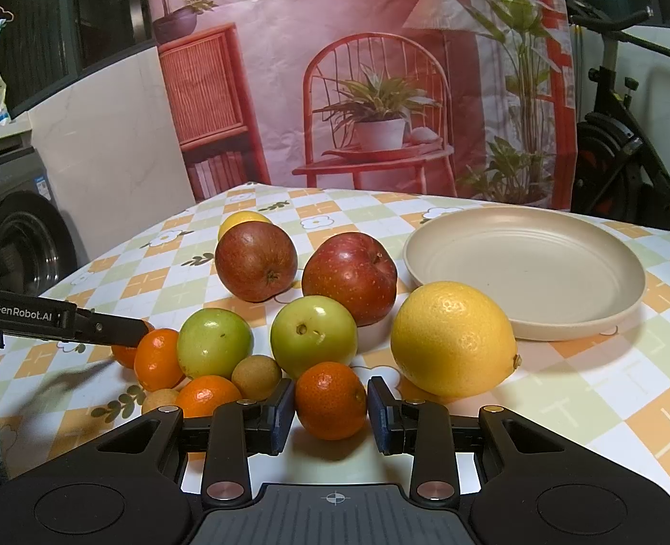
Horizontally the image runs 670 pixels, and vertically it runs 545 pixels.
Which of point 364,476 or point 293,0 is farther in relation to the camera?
point 293,0

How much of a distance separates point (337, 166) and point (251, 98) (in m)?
0.298

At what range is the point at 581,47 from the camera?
2.875 feet

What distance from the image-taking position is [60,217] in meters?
1.017

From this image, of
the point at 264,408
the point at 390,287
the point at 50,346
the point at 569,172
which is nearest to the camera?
the point at 264,408

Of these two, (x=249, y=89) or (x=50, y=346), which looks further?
(x=249, y=89)

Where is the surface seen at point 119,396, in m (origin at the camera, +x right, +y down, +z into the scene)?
(-0.151, 0.084, 0.207)

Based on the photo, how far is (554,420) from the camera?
0.143 m

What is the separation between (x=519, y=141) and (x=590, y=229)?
34.68 inches

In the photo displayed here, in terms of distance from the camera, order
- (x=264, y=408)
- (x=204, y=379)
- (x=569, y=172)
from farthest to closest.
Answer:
(x=569, y=172)
(x=204, y=379)
(x=264, y=408)

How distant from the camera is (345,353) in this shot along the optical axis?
18.1 centimetres

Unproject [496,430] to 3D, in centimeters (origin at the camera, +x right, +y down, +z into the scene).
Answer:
(4.0, 3.7, 7.4)

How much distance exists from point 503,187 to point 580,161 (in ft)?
1.317

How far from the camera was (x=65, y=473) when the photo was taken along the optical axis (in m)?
0.047

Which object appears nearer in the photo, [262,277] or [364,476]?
[364,476]

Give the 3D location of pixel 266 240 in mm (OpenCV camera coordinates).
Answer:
(-52, -25, 269)

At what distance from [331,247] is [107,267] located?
0.385 metres

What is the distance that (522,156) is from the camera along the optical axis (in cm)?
100.1

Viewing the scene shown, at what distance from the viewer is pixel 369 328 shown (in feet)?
0.775

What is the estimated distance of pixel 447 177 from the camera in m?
1.006

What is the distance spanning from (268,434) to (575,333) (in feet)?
0.576

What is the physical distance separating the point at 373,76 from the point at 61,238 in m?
1.173

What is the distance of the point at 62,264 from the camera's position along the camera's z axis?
3.366 feet
